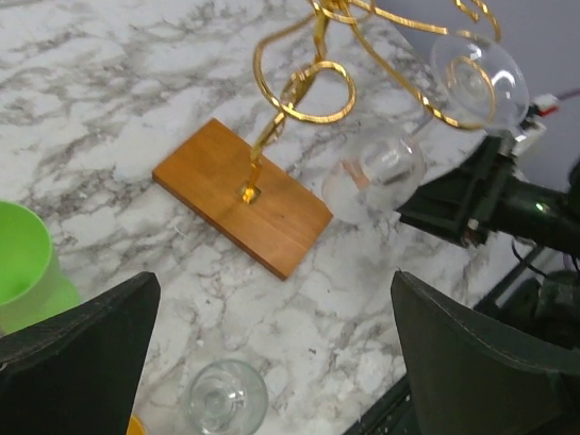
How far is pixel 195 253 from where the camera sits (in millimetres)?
504

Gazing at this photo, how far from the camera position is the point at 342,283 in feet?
1.78

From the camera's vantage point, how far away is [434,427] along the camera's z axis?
0.10 metres

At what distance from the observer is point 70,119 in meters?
0.53

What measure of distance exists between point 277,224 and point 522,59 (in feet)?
1.69

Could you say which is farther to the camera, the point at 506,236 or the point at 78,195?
the point at 506,236

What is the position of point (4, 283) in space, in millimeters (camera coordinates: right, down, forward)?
(-249, 58, 362)

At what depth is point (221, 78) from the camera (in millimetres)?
632

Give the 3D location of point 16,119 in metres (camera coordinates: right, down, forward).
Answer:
(-0.335, -0.120, 0.512)

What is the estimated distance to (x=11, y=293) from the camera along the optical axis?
0.37m

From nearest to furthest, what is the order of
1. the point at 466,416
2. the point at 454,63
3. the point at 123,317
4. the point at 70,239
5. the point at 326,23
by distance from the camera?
the point at 466,416 < the point at 123,317 < the point at 454,63 < the point at 326,23 < the point at 70,239

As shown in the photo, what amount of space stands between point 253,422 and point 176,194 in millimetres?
280

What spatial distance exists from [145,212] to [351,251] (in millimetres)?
272

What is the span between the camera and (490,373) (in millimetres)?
76

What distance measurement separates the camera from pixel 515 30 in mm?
682

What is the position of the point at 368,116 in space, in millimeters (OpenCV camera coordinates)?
(129, -165, 687)

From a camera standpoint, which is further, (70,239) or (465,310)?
(70,239)

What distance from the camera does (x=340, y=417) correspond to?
47.1 cm

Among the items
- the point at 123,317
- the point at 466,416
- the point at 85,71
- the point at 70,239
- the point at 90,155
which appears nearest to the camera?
the point at 466,416

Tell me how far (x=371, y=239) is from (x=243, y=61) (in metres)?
0.34

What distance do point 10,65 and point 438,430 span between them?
25.31 inches

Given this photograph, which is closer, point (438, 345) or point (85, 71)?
point (438, 345)

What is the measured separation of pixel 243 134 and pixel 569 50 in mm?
518
